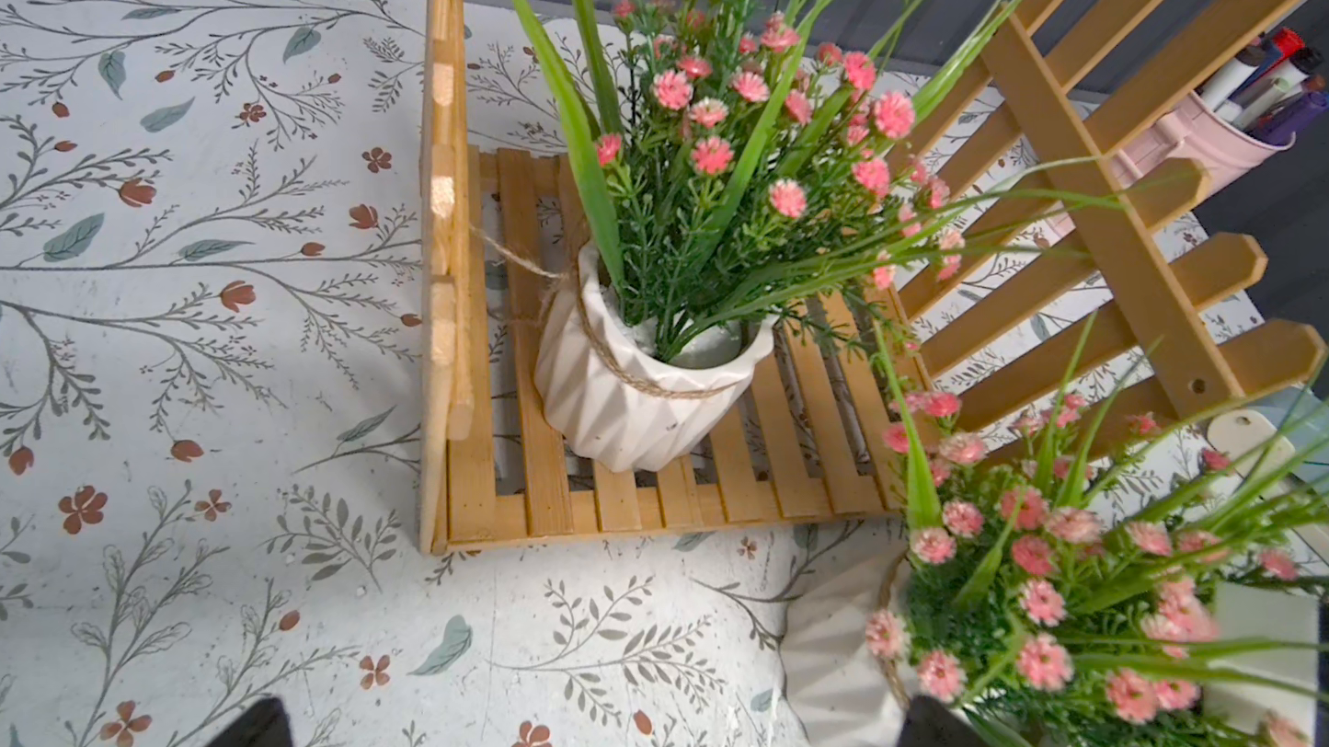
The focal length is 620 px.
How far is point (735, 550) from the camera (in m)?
0.308
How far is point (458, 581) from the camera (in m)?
0.268
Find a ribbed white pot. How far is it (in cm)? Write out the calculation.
Location: (633, 429)
Opposite edges: (542, 333), (729, 408)
Size in the image = √((729 - 542)² + (408 - 333)²) = 201 px
Real size ≈ 8.3 cm
Depth = focal length · real size / size in the image = 620 · 8.3 / 201 = 25.6 cm
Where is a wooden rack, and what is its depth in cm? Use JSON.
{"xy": [823, 478], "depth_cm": 32.0}
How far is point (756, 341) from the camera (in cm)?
23.4
